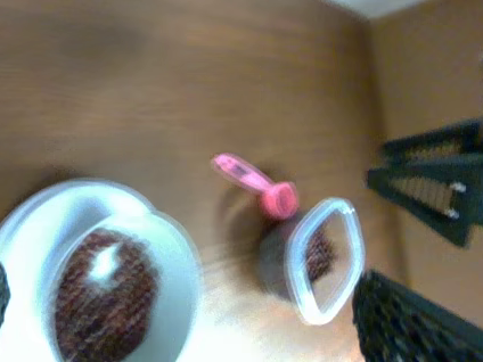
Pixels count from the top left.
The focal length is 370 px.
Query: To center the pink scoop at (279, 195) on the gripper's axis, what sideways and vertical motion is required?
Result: 126 millimetres to the right, then 198 millimetres down
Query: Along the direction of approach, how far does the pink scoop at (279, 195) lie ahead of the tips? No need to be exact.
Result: approximately 364 millimetres
